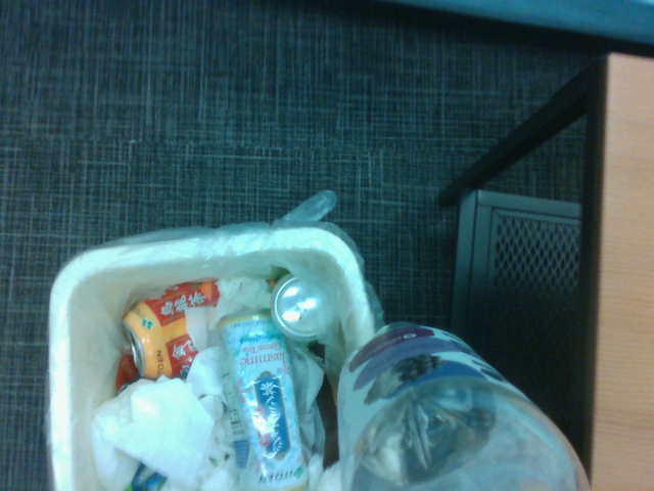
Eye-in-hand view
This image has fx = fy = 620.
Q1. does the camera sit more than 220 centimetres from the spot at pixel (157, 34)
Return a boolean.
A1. false

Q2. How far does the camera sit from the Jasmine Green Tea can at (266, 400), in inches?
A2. 19.5 inches

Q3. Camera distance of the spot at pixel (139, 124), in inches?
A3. 36.0 inches

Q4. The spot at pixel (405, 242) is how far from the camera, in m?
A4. 0.882 metres

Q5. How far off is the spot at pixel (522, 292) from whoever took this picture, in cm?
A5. 73.1 centimetres

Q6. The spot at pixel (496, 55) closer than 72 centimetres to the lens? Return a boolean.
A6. false

